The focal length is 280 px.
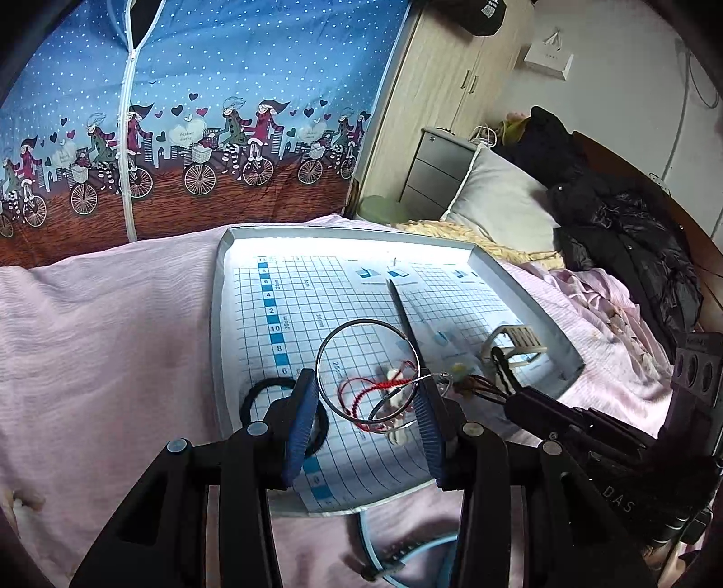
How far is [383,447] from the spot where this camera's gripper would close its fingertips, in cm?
6.9

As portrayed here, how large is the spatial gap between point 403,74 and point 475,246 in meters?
0.814

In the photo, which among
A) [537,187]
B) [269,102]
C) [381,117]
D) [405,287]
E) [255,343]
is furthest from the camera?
[381,117]

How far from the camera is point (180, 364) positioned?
154 millimetres

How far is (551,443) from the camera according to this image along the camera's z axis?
6.3 cm

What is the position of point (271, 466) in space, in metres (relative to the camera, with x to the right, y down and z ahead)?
(-0.026, 0.046, 0.066)

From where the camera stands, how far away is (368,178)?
1.025m

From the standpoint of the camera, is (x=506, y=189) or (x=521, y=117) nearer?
(x=506, y=189)

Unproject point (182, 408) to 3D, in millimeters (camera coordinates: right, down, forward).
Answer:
(-110, 63, 135)

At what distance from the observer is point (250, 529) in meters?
0.041

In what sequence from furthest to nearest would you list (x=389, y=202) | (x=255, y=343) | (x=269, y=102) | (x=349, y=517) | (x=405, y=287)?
(x=389, y=202) → (x=269, y=102) → (x=405, y=287) → (x=255, y=343) → (x=349, y=517)

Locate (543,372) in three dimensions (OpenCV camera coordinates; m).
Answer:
(0.206, 0.078, 0.263)

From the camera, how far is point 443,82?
814 millimetres

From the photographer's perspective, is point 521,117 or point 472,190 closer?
point 472,190

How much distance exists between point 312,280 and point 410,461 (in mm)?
183

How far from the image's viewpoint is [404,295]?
0.959 ft

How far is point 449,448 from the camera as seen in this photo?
70 millimetres

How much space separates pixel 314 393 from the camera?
0.110m

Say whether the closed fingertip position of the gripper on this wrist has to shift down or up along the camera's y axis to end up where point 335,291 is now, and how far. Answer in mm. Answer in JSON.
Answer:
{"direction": "up", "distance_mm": 47}

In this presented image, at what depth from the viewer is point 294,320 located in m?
0.221

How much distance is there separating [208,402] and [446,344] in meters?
0.207

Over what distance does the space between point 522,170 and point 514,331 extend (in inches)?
28.25

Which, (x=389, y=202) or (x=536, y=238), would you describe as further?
(x=389, y=202)

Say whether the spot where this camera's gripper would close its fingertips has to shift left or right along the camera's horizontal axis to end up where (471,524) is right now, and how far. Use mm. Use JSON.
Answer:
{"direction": "right", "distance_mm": 23}

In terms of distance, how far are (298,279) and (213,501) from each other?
20.4 cm

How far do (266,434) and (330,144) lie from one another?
0.904 m

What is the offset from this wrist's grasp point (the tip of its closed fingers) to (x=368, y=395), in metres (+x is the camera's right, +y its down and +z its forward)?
(0.004, 0.030, 0.060)
